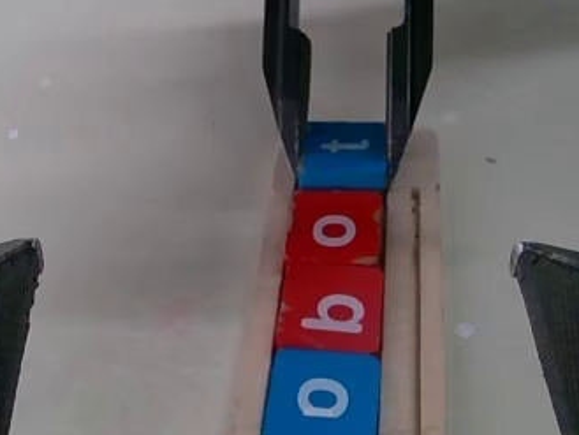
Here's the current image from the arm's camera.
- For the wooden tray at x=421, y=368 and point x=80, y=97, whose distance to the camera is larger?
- Between the wooden tray at x=421, y=368 and point x=80, y=97, the more distant from the lens is point x=80, y=97.
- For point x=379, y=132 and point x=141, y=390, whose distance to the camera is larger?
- Between point x=379, y=132 and point x=141, y=390, the more distant from the lens is point x=379, y=132.
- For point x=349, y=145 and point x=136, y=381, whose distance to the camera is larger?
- Between point x=349, y=145 and point x=136, y=381, the more distant from the lens is point x=349, y=145.
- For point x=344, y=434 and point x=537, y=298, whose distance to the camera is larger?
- Between point x=344, y=434 and point x=537, y=298, the more distant from the lens is point x=344, y=434.
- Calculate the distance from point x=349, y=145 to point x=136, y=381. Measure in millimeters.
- The Euclidean distance from point x=349, y=145 to point x=136, y=381 measures 112 millimetres.
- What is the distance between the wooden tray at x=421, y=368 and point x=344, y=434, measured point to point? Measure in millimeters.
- As the crow flies, the wooden tray at x=421, y=368 to point x=344, y=434 is 31 millimetres.
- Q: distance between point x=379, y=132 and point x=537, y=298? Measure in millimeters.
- The distance separating point x=379, y=132 and point x=537, y=298 is roughly 162 millimetres.
